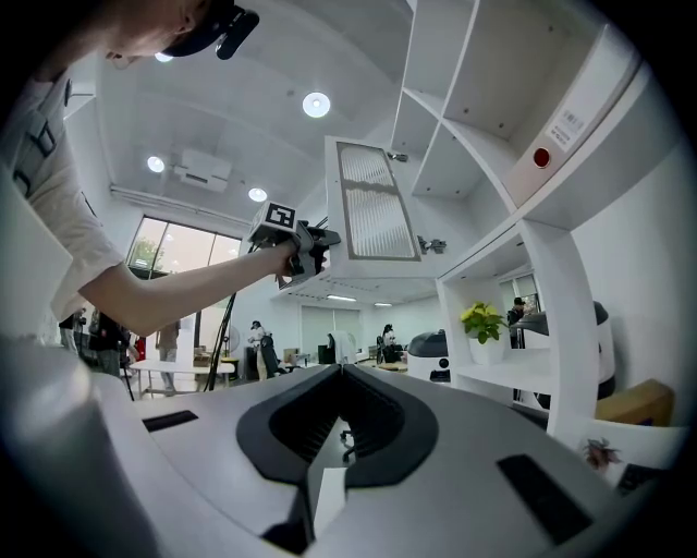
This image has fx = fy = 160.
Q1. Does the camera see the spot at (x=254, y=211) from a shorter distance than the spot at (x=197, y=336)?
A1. No

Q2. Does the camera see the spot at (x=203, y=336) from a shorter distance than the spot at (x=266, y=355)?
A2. No

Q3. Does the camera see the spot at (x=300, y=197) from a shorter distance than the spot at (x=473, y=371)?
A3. No

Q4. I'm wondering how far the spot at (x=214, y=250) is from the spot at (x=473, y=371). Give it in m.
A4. 6.30 metres

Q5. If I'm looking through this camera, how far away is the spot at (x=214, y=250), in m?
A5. 4.44 metres

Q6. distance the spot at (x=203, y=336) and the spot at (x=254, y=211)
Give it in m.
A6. 4.23 metres

